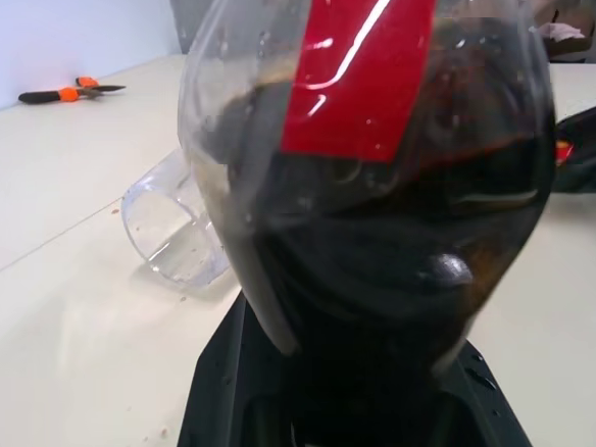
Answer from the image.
I need to know which of the point at 75,105 and the point at 83,298 is farther from the camera.

point at 75,105

I need to know which of the point at 109,342 and the point at 135,434 is farther from the camera.

point at 109,342

I need to know which of the point at 125,321 and the point at 108,264 is farther from the camera.

point at 108,264

What's the 3D distance the point at 125,321 to the point at 108,264? Measure in cm.

5.8

